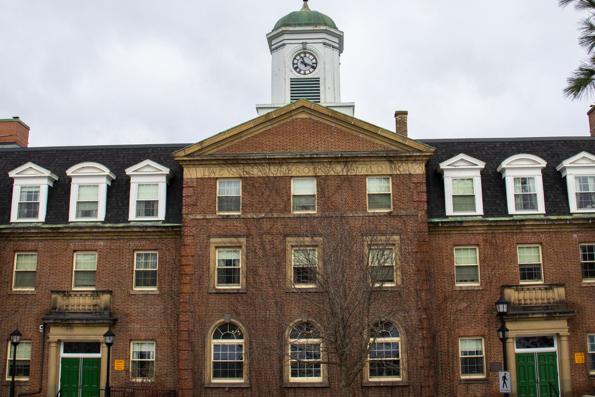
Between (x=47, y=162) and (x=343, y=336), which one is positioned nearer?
(x=343, y=336)

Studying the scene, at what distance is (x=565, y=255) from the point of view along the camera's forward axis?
28.0 m

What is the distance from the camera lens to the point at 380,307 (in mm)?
25182

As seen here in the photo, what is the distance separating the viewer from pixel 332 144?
27.8 m

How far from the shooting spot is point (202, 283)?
1073 inches

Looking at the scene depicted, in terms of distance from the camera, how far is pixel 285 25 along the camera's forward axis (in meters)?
33.0

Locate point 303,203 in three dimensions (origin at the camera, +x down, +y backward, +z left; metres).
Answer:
(0.19, -27.70, -0.26)

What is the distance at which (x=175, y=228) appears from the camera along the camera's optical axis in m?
28.7

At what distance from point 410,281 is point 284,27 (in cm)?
1406

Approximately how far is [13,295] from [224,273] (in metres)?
9.07

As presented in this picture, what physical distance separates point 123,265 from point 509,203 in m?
16.4

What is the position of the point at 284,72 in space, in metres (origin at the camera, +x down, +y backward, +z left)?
(-6.16, -33.17, 0.63)

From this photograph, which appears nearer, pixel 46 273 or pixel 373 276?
pixel 373 276

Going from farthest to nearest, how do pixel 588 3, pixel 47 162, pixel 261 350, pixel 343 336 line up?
pixel 47 162 > pixel 261 350 > pixel 343 336 > pixel 588 3

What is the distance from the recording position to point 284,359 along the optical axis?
26.1 m

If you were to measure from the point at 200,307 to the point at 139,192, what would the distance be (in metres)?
5.96

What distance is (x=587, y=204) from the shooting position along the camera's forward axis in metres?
28.5

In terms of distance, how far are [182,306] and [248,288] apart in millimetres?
2649

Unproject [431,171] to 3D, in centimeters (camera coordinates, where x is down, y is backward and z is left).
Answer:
(-118, -2996, -591)

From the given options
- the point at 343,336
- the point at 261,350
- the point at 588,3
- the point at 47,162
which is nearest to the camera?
the point at 588,3

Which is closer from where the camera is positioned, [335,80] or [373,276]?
[373,276]

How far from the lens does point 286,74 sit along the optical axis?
33.1 metres

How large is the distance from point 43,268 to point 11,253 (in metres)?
1.55
